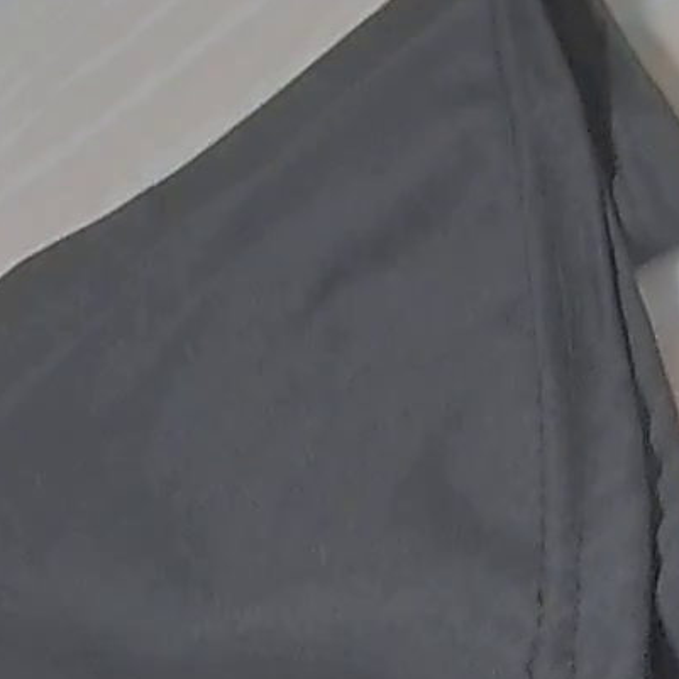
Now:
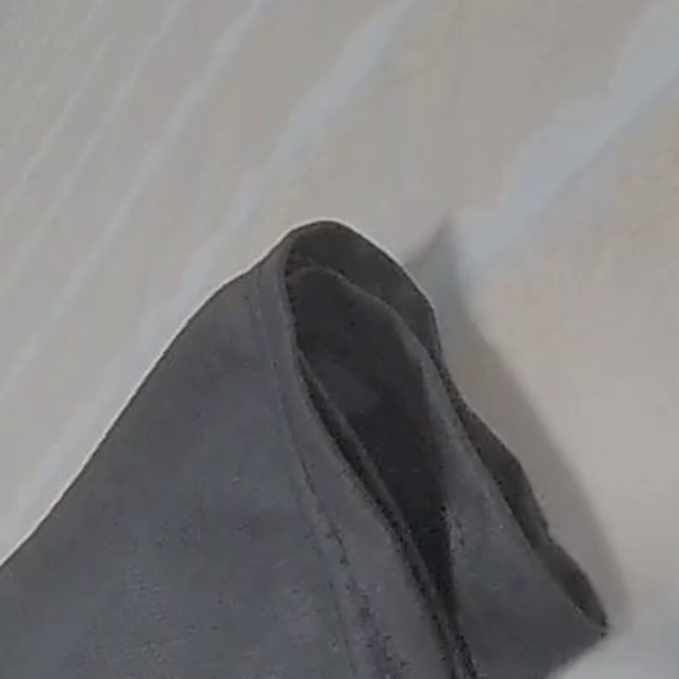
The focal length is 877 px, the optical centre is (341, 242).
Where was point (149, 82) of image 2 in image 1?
out of view
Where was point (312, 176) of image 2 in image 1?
out of view
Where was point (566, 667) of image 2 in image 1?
out of view
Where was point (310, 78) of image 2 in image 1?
out of view
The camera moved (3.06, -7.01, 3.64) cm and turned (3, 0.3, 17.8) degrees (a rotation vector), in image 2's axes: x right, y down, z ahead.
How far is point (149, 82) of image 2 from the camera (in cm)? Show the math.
In image 1: out of view, so can't triangulate
Estimated depth ≈ 35.9 cm
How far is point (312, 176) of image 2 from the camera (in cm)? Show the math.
In image 1: out of view, so can't triangulate
Estimated depth ≈ 21.8 cm
